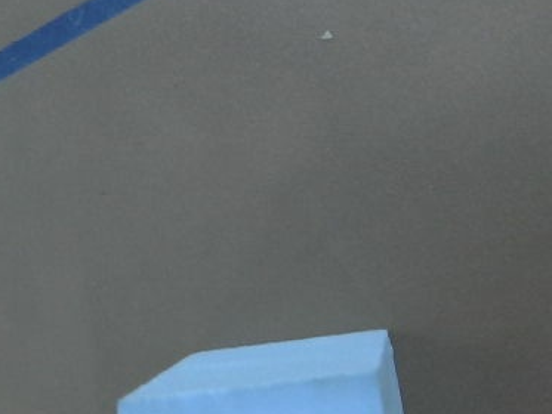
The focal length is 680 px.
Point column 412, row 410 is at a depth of 20cm.
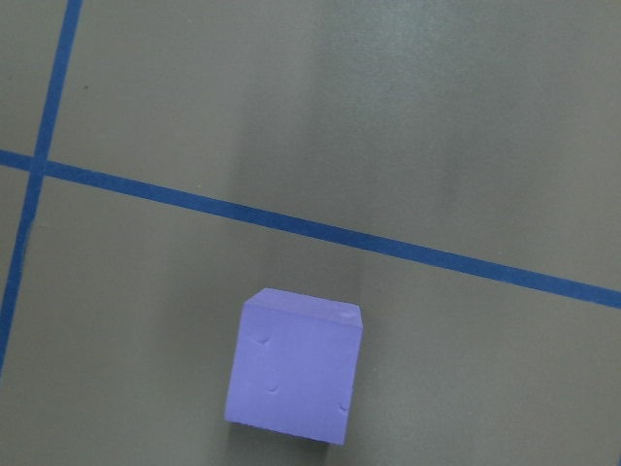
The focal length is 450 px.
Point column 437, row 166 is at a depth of 28cm.
